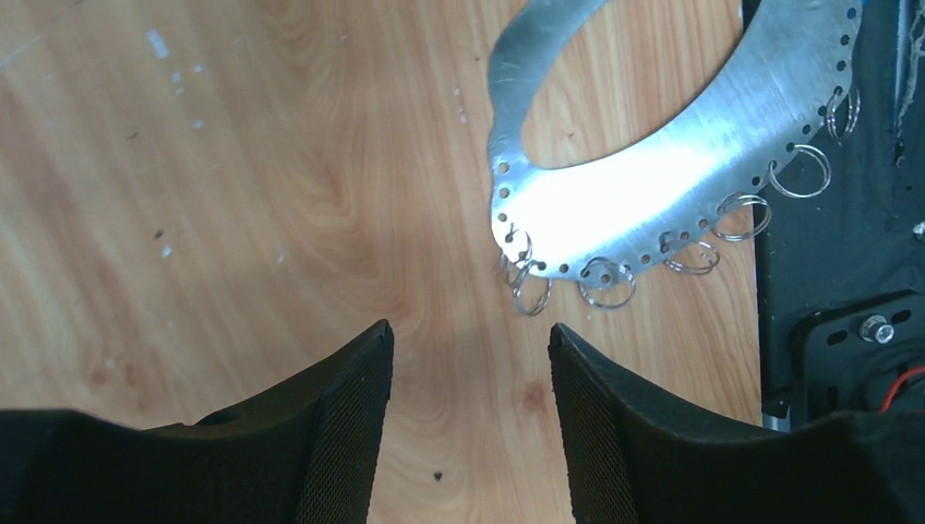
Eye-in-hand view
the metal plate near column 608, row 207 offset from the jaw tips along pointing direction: 0.063 m
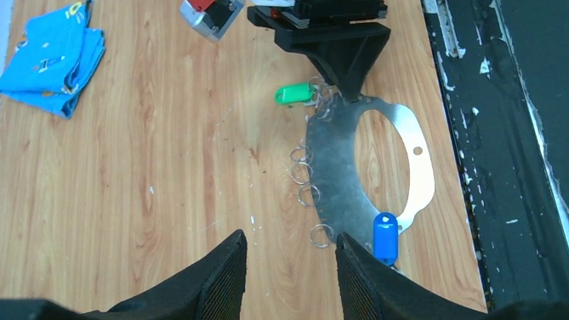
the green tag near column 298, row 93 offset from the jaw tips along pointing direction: 0.264 m
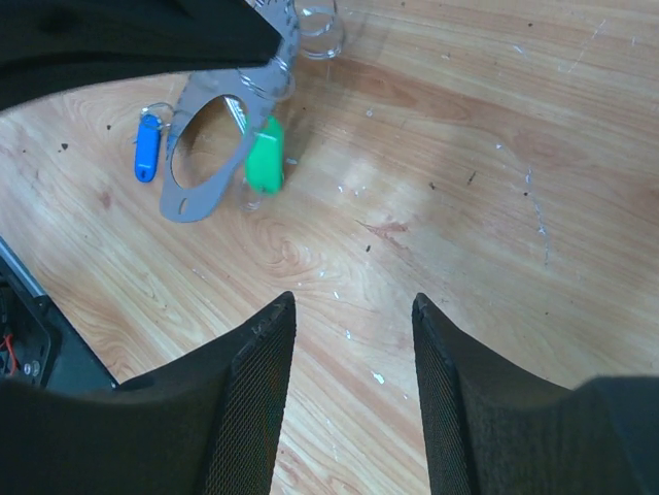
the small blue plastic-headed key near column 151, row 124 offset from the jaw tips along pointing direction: 0.170 m
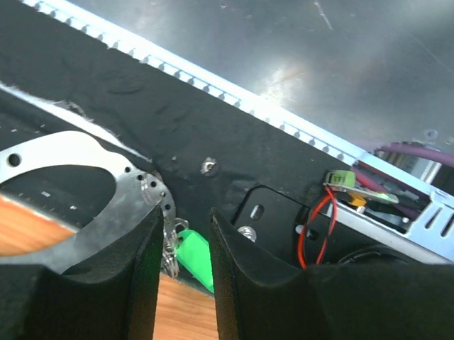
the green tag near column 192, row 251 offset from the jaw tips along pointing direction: 0.008 m
